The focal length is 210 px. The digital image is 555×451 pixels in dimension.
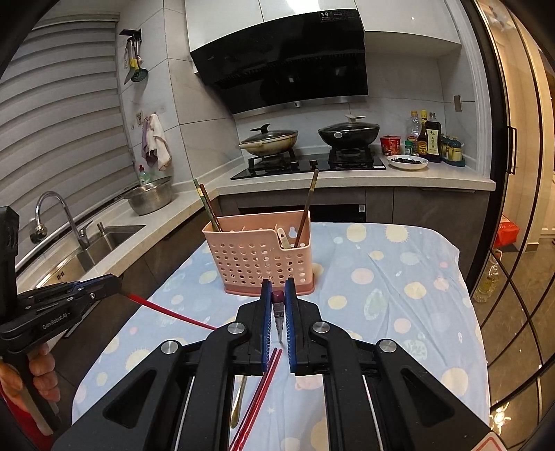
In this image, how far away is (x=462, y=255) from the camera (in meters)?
0.778

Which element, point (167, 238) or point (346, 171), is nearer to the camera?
point (167, 238)

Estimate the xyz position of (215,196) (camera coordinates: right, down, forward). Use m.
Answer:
(-0.303, -0.178, 0.994)

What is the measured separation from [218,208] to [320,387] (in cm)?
93.9

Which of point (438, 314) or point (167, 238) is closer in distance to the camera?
point (438, 314)

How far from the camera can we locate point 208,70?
89.8 centimetres

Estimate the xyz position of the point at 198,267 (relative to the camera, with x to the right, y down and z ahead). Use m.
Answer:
(-0.207, 0.089, 0.522)

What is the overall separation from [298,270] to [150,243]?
540mm

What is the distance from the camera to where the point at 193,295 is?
435 mm

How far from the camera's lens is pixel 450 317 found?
0.259 meters

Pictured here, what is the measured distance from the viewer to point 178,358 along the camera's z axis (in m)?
0.061

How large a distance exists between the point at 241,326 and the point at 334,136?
99.2cm

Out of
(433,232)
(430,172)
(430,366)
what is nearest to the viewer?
(430,366)

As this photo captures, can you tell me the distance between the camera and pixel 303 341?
0.076m

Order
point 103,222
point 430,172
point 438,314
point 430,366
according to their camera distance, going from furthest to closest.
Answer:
point 103,222, point 430,172, point 438,314, point 430,366

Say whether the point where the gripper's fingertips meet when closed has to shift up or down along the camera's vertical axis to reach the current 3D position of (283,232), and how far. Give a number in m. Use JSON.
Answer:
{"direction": "up", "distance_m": 0.037}

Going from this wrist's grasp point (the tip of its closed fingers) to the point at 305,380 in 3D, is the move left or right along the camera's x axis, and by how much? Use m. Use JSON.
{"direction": "right", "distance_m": 0.035}

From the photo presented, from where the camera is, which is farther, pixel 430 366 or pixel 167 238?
pixel 167 238

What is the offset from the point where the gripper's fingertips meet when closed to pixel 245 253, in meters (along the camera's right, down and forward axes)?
(-0.060, -0.002, 0.238)

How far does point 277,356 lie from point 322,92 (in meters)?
1.296

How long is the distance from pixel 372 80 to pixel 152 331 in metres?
1.544

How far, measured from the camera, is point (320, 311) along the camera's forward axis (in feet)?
1.153

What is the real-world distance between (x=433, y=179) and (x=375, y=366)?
87.9 centimetres

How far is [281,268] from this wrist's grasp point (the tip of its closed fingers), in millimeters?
243

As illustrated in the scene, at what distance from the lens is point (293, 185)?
88.3 centimetres

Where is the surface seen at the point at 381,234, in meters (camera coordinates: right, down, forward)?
(0.259, 0.003, 0.503)

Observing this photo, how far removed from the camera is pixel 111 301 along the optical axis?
0.479 meters
